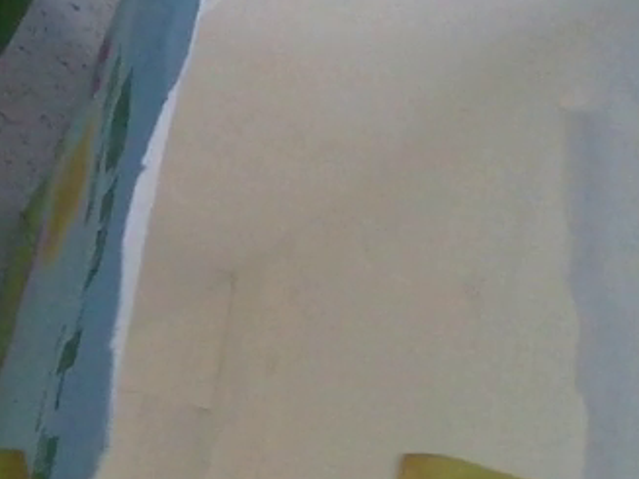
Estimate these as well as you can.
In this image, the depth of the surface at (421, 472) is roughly 8.7 cm.
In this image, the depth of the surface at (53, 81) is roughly 37.1 cm.
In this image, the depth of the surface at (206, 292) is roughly 32.6 cm.
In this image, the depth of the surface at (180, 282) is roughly 31.9 cm.
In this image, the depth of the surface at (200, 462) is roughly 30.3 cm.
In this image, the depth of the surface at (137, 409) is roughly 31.4 cm.
